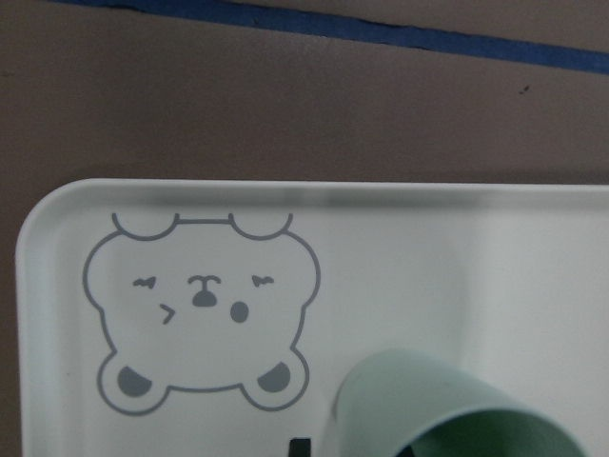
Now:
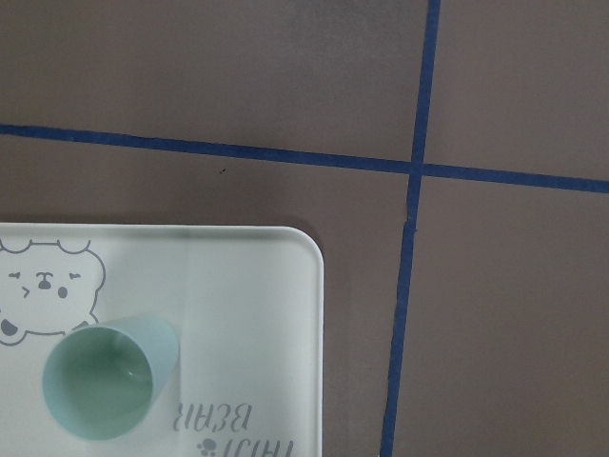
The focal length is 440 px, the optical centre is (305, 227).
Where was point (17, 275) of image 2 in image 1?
[150, 283]
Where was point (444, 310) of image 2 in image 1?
out of view
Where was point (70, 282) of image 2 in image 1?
[255, 292]
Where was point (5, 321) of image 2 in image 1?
[126, 370]
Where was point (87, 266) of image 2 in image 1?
[286, 261]
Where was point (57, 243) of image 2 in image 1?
[229, 220]
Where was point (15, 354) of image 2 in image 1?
[149, 431]
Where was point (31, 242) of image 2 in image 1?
[178, 219]
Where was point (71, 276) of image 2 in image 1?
[257, 281]
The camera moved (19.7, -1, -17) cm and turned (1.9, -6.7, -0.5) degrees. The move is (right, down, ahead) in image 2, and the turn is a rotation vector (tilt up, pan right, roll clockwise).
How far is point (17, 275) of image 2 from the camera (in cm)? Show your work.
Match in image 1: (150, 283)
Lens distortion: small
Corrected for the turn = (150, 283) rotated by (-1.9, 6.7, 0.5) degrees = (205, 295)
Parallax in x = 205 − 17 = 188 px
Pixels from centre = 205 − 305 = -100 px
Depth = (focal length × move right − pixels from centre × move ahead) ÷ parallax = (440 × 19.7 − (-100) × (-17)) ÷ 188 = (8668 − 1700) ÷ 188 = 6968 ÷ 188 = 37.1 cm
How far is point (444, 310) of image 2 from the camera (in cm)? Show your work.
Match in image 1: out of view, so can't triangulate
Estimated depth ≈ 36.3 cm
